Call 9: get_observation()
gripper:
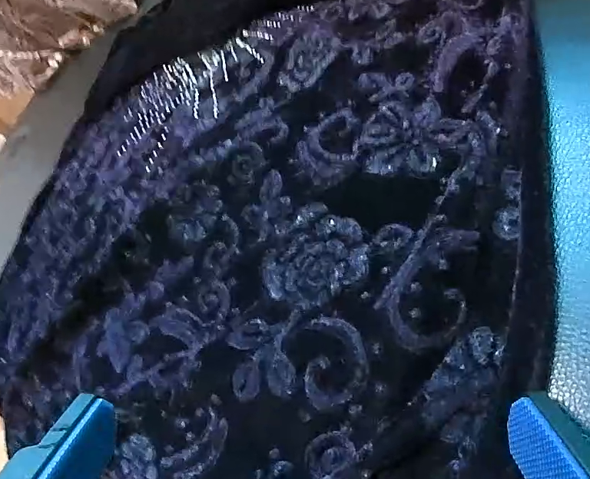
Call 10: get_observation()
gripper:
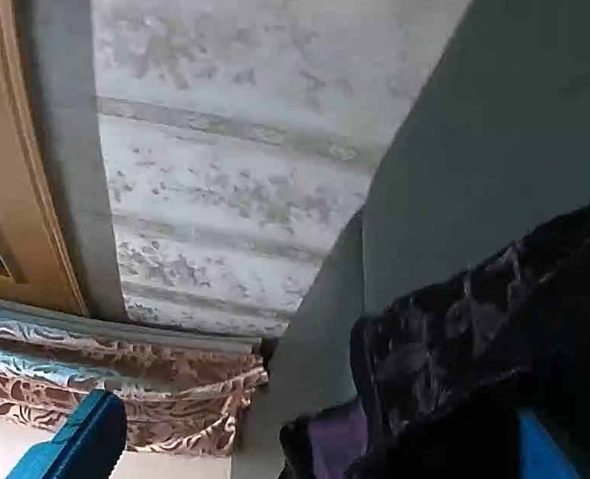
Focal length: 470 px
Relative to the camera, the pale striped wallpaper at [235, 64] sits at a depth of 35 cm.
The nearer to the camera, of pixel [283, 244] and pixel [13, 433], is pixel [283, 244].
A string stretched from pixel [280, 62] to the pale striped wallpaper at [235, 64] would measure 4 cm.
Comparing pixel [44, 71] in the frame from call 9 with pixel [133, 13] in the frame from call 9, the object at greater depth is pixel [44, 71] in the frame from call 9.
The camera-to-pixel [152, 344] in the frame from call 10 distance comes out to 67 cm.
